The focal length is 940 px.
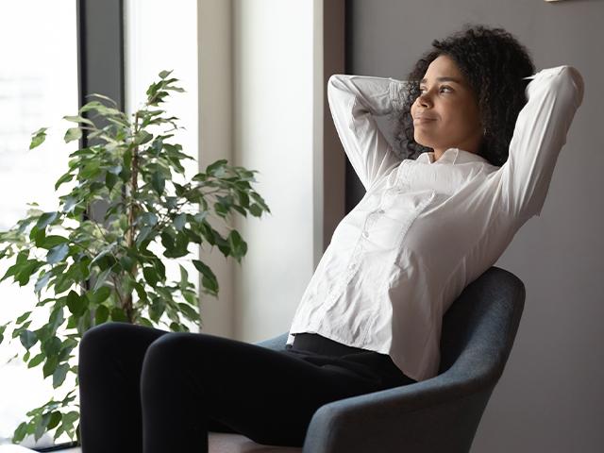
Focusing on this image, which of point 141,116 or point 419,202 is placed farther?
point 141,116

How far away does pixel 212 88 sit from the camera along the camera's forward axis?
327 centimetres

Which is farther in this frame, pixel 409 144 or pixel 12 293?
pixel 12 293

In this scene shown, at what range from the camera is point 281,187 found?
10.3ft

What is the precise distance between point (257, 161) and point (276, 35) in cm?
43

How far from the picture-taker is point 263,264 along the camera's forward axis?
3244mm

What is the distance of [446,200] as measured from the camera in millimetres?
2008

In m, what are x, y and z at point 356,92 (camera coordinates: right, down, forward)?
(0.14, -0.34, 2.44)

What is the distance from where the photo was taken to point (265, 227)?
3230 millimetres

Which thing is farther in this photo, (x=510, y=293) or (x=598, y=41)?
(x=598, y=41)

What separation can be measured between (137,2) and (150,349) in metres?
2.01

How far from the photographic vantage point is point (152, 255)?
8.64 feet

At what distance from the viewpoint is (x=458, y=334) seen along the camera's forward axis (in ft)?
6.46

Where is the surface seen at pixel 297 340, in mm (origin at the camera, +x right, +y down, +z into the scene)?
(-9, 241, 1998)

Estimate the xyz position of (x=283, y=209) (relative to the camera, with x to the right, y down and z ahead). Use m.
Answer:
(-0.06, -0.05, 3.14)

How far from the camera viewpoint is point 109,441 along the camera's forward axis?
1.75 metres

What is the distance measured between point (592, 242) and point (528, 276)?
0.71 ft

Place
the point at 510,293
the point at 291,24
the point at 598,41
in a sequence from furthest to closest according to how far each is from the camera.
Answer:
the point at 291,24 > the point at 598,41 > the point at 510,293

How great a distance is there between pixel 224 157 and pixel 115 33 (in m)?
0.59

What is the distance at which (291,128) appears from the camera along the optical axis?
121 inches

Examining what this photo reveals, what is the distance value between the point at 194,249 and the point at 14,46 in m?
0.91

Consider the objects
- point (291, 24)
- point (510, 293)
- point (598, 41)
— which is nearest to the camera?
point (510, 293)

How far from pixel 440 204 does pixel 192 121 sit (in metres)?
1.44
